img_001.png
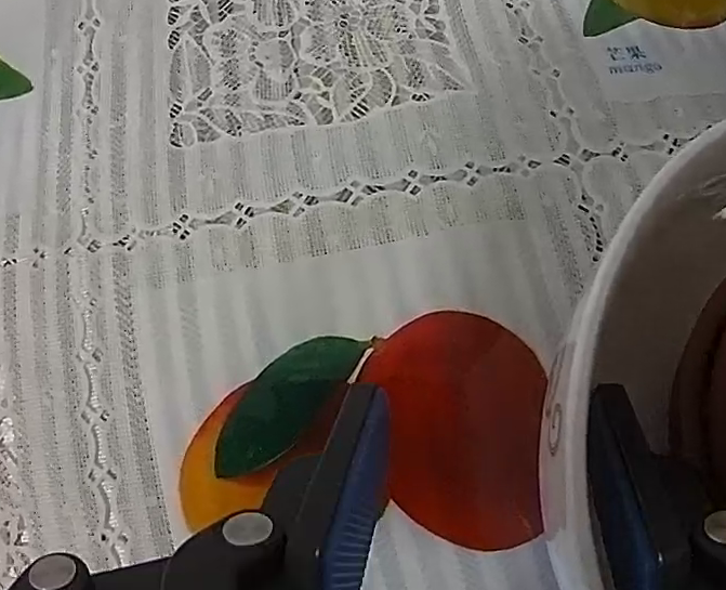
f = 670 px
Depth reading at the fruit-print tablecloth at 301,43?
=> 16.9 cm from the camera.
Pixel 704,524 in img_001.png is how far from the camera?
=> Roughly 7.3 cm from the viewpoint.
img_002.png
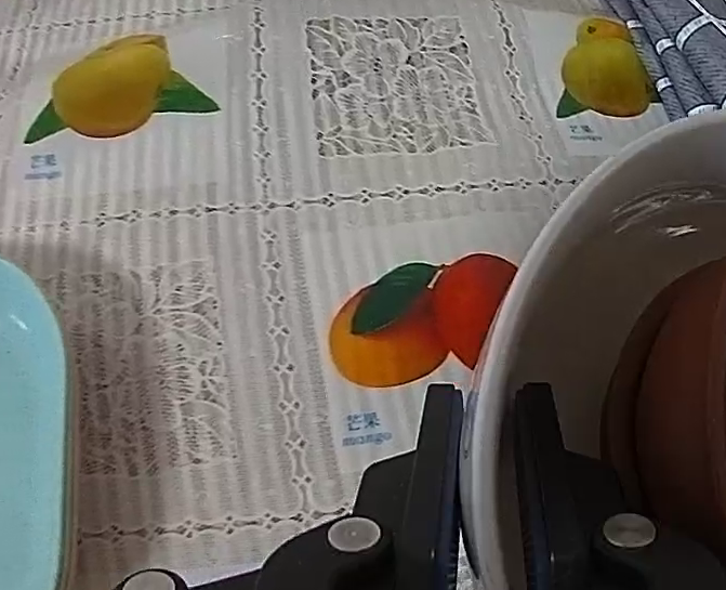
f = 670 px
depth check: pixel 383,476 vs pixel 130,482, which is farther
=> Pixel 130,482 is further.
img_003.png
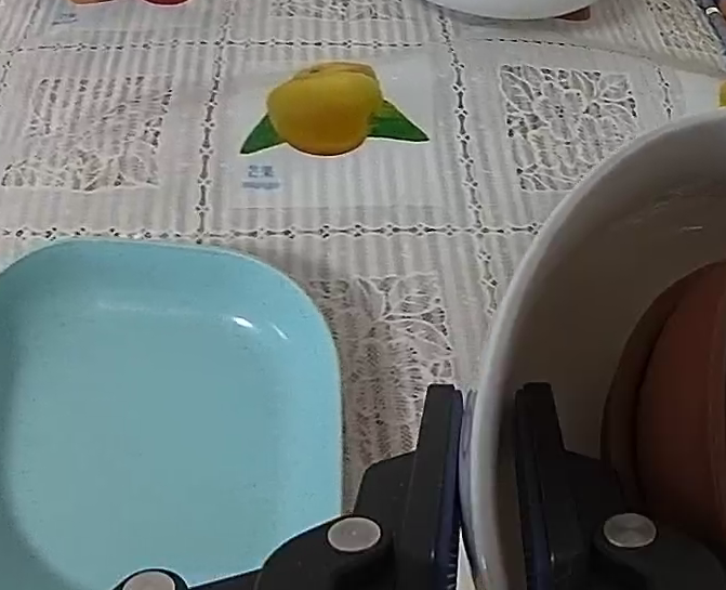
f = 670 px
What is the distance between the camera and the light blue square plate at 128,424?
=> Approximately 23.5 cm.
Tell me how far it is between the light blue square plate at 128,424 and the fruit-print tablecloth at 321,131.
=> That's roughly 15.9 cm.
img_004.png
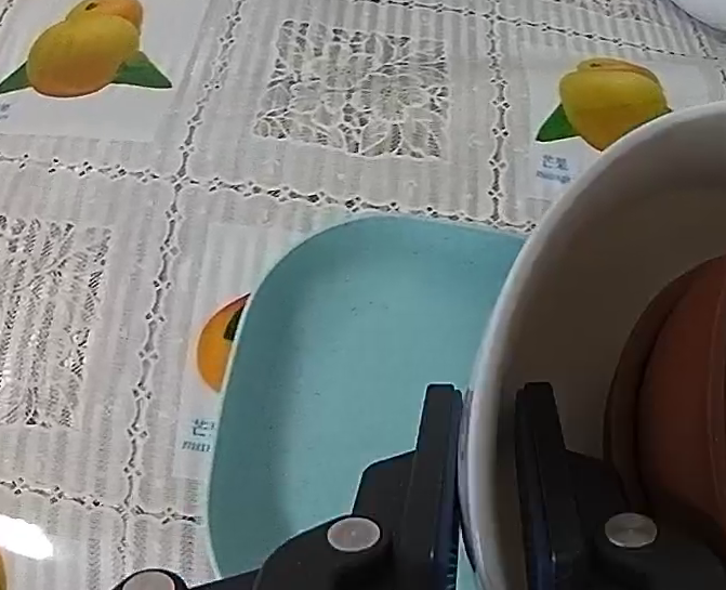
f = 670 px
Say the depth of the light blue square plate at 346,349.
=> Its depth is about 21.8 cm.
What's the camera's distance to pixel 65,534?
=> Roughly 19.7 cm from the viewpoint.
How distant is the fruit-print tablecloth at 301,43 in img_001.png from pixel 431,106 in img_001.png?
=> Close to 4.0 cm.
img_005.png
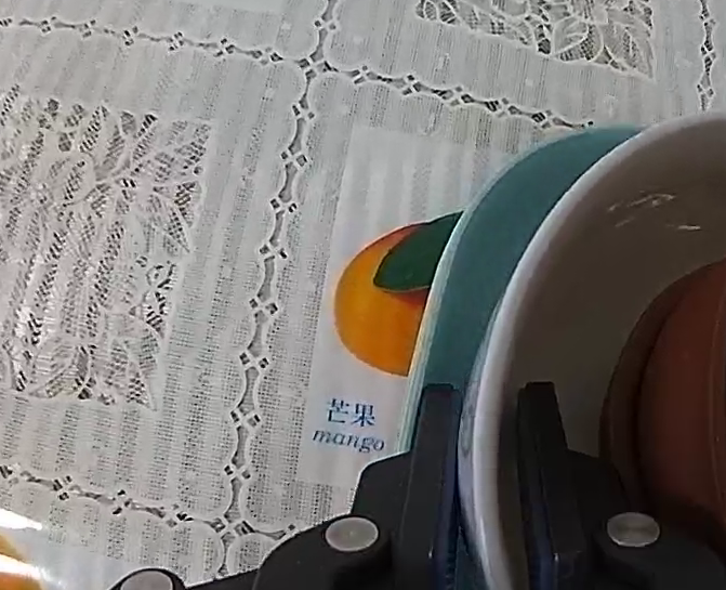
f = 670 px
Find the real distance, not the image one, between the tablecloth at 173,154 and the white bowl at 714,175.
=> 13.2 cm or so.
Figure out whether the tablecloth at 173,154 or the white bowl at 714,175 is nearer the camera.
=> The white bowl sits closer.
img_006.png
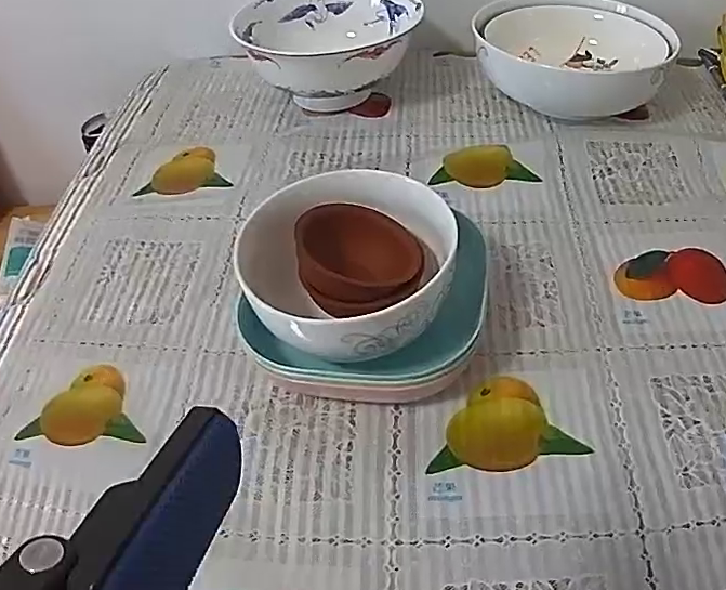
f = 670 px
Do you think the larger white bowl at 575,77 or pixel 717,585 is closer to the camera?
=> Pretty sure it's pixel 717,585.
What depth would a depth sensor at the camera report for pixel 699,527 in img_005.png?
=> The camera is 8.1 cm from pixel 699,527 in img_005.png.
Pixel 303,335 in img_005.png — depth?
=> It's 16.0 cm away.
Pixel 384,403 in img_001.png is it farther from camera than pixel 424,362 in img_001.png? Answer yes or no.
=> No.
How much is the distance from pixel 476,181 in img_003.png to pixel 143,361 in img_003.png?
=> Estimated: 17.1 cm.
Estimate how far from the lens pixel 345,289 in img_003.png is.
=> Estimated at 27.7 cm.
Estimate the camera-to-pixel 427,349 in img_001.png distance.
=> The depth is 14.4 cm.
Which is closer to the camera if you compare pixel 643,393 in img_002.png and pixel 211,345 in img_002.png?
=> Pixel 643,393 in img_002.png is closer to the camera.
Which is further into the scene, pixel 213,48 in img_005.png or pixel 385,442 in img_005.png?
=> Pixel 213,48 in img_005.png, it's more distant.
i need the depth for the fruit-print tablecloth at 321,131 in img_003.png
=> It's 30.6 cm away.
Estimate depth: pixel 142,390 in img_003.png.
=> About 24.1 cm.
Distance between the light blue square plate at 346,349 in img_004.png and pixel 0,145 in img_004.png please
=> ~17.4 cm
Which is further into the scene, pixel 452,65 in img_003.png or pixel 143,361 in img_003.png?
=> Pixel 452,65 in img_003.png sits farther back.
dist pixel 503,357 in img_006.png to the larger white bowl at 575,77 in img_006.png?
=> I get 25.8 cm.
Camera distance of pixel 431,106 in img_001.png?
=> I'd say 16.2 cm.
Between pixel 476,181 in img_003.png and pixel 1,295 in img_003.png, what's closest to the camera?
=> Pixel 1,295 in img_003.png is closer.
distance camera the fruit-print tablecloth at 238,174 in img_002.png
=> Somewhere near 27.1 cm.
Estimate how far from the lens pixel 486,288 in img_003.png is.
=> Somewhere near 28.3 cm.
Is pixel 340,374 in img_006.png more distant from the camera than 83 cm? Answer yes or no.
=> No.
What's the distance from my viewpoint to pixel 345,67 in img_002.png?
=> Roughly 29.6 cm.
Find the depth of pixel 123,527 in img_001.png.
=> Somewhere near 13.5 cm.
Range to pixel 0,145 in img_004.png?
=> About 25.1 cm from the camera.
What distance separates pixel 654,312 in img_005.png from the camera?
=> About 10.2 cm.
